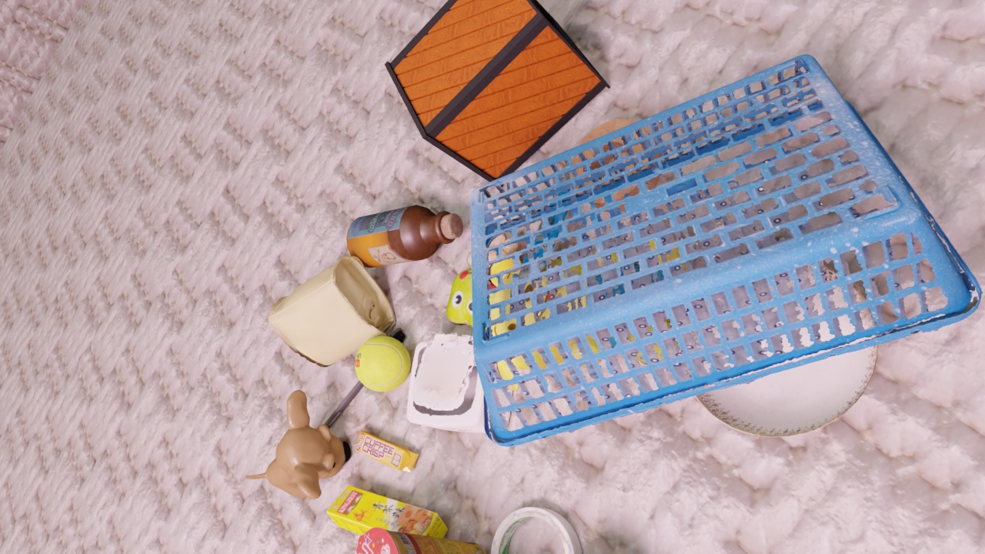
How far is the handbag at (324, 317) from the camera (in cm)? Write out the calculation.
Edge pixels: (285, 344), (377, 284)
Physical size ≈ 13.8 cm
Apparent size = sqrt((377 - 285)^2 + (344 - 284)^2) = 110 px
Focal length ≈ 710 px
Depth = focal length * physical size / apparent size = 710 * 13.8 / 110 = 89.1 cm
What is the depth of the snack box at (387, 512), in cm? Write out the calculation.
Edge pixels: (332, 503), (444, 537)
Physical size ≈ 12.9 cm
Apparent size = sqrt((444 - 332)^2 + (537 - 503)^2) = 117 px
Depth = focal length * physical size / apparent size = 710 * 12.9 / 117 = 78.3 cm
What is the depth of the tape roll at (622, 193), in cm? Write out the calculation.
Edge pixels: (603, 123), (624, 198)
Physical size ≈ 8.1 cm
Apparent size = sqrt((624 - 603)^2 + (198 - 123)^2) = 78 px
Depth = focal length * physical size / apparent size = 710 * 8.1 / 78 = 73.7 cm
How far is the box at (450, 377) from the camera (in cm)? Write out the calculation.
Edge pixels: (445, 333), (445, 430)
Physical size ≈ 10.3 cm
Apparent size = 430 - 333 = 97 px
Depth = focal length * physical size / apparent size = 710 * 10.3 / 97 = 75.4 cm
